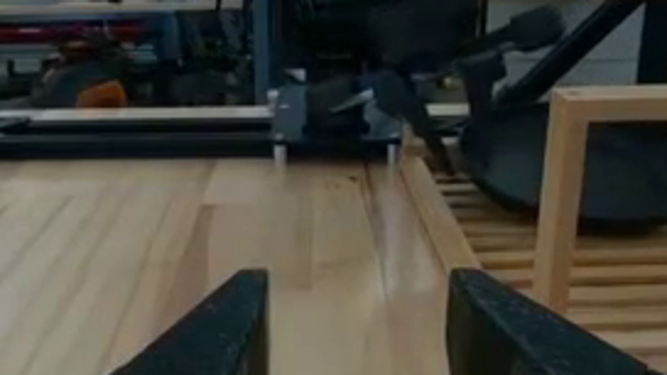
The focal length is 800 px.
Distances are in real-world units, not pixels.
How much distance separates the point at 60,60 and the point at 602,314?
2397 mm

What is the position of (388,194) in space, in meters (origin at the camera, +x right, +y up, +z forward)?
(0.046, -0.006, 0.677)

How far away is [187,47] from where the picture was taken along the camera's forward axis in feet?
9.553

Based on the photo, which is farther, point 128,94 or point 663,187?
point 128,94

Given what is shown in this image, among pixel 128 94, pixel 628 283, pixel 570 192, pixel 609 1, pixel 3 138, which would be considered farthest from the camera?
pixel 128 94

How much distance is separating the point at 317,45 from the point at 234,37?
7.162 ft

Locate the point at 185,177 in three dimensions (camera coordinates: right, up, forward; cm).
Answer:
(-13.6, 0.9, 72.0)

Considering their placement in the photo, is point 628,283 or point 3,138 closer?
point 628,283

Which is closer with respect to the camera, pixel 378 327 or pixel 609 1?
pixel 378 327

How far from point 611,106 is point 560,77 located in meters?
0.459

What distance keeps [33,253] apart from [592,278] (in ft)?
1.281

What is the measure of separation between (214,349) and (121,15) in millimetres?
2707

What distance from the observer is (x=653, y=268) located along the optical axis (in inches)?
21.35

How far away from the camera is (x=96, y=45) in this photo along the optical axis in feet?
9.094

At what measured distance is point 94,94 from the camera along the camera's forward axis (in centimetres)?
234.6

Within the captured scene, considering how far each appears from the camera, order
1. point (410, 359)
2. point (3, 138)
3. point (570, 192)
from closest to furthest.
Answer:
1. point (570, 192)
2. point (410, 359)
3. point (3, 138)

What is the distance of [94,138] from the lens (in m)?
0.785

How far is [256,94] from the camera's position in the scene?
104.81 inches

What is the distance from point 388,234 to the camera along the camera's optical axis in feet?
1.970

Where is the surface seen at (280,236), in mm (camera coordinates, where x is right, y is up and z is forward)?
(-40, -37, 596)

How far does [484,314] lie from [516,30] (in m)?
0.484

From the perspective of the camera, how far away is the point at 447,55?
551 mm

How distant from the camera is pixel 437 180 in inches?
27.49
